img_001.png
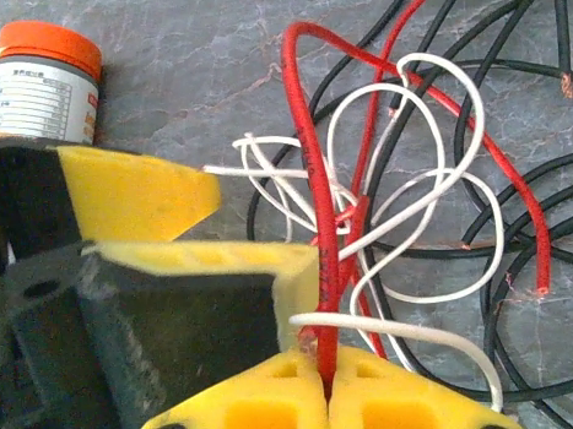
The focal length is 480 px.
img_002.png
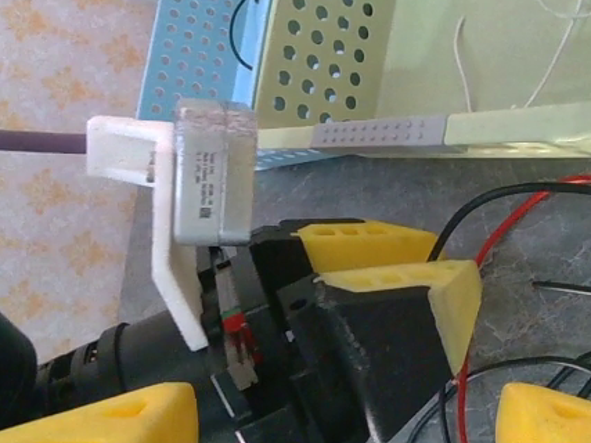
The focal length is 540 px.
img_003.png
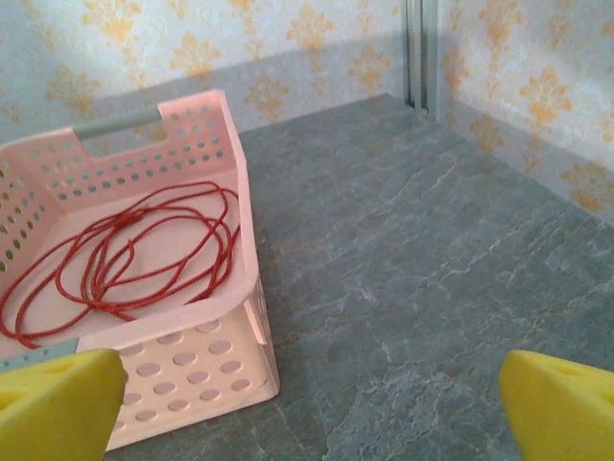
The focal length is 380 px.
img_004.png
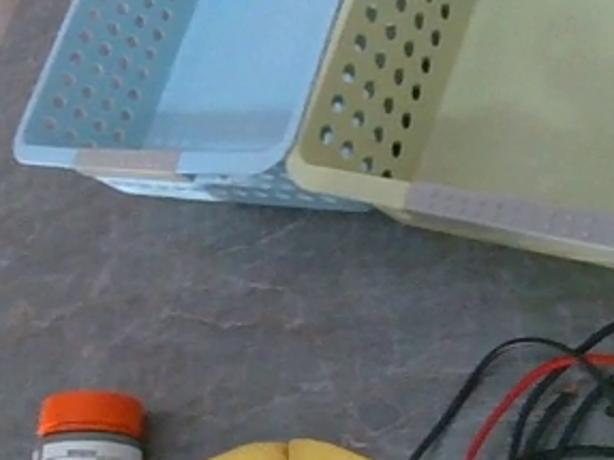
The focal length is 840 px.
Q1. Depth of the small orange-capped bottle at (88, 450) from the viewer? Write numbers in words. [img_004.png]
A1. Forty-one centimetres.

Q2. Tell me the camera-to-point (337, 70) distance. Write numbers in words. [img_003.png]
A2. Forty-nine centimetres.

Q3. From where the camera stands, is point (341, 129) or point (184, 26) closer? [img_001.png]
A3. Point (341, 129).

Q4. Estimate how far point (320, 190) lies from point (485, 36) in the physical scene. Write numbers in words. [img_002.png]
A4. Fifteen centimetres.

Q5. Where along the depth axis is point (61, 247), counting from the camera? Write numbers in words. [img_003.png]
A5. Thirty-two centimetres.

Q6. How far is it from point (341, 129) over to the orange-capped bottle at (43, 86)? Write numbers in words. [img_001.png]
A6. Sixteen centimetres.

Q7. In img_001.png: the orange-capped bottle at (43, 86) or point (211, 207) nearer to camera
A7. Point (211, 207).

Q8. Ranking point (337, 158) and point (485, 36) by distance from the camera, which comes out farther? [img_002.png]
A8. Point (337, 158).

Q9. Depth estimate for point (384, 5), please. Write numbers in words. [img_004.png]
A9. Thirty-seven centimetres.

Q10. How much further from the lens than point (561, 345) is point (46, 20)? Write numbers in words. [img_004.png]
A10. Thirty-six centimetres.

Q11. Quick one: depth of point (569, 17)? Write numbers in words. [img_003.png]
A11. Thirty centimetres.

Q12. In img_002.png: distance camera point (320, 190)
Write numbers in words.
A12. Thirty-seven centimetres.

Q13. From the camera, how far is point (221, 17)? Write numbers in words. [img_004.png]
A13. Fifty-four centimetres.

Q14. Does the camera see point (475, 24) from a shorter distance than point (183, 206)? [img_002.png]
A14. No.

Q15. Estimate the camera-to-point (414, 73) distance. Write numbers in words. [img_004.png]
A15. Thirty-nine centimetres.

